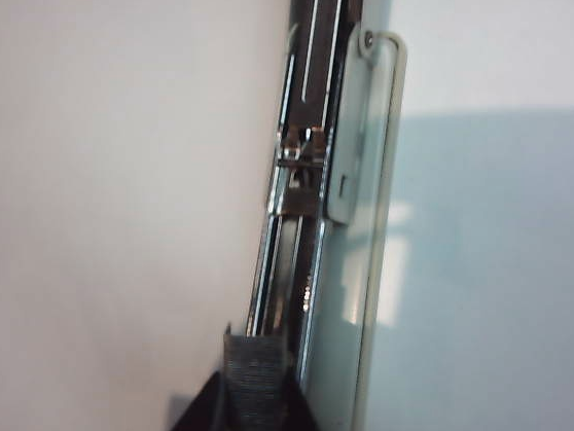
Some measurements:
Find the depth of the point at 550,247. Report lengths in centimeters. Number only.
12.4
Find the depth of the point at 195,309. Report lengths in centimeters. Number only.
16.1
Find the depth of the point at 314,129. Report lengths in centimeters. Number only.
11.9
